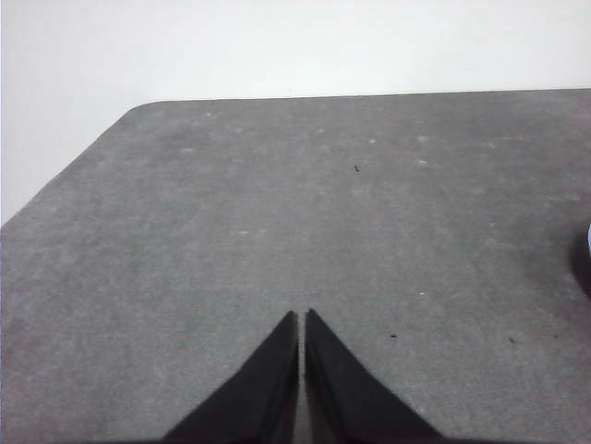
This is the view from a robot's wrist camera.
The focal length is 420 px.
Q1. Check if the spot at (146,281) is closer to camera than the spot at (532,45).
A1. Yes

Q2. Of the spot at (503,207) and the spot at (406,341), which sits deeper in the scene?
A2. The spot at (503,207)

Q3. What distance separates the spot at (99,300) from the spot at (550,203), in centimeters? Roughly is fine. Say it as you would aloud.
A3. Forty centimetres

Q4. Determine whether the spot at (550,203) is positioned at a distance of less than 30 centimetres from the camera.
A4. No

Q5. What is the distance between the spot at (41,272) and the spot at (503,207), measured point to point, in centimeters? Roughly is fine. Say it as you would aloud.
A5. Forty centimetres

